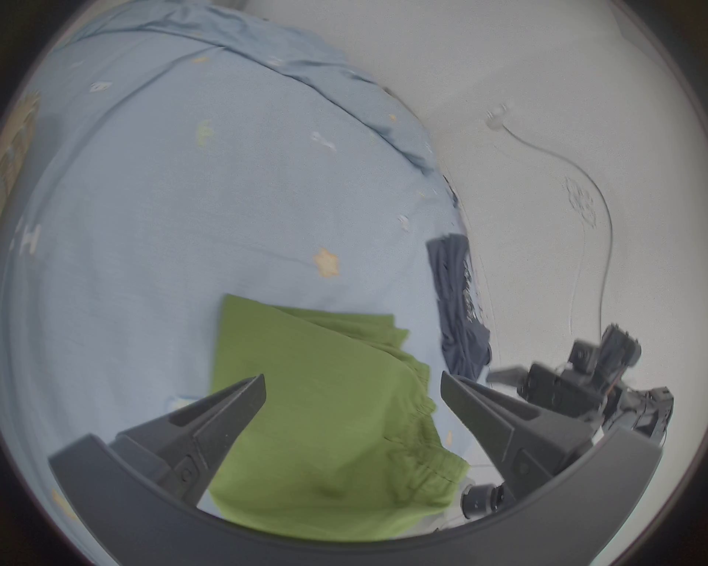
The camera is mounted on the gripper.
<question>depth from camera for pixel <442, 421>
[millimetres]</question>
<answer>The depth is 313 millimetres.</answer>
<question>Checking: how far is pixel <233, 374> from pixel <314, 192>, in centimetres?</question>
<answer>I'd say 23.5 centimetres.</answer>
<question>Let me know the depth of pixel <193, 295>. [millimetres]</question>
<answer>126 millimetres or so.</answer>
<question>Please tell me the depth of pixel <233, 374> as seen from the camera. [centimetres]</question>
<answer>Depth: 12.6 centimetres.</answer>
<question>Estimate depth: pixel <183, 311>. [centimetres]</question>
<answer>It's 11.7 centimetres away.</answer>
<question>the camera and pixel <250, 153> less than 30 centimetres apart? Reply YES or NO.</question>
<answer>YES</answer>
